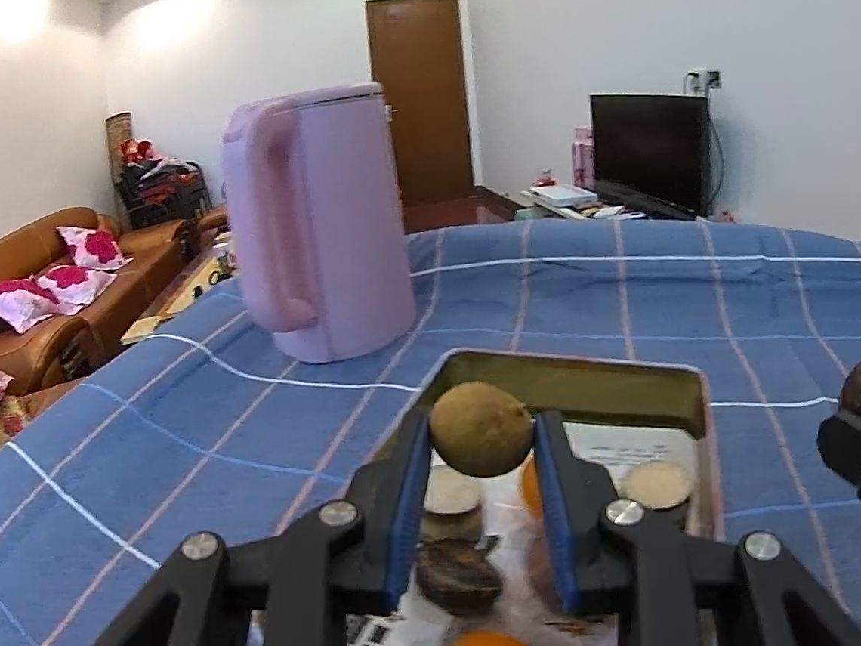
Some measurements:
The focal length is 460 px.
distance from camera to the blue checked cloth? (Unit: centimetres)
27.7 cm
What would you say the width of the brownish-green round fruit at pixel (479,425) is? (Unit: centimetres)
2.7 cm
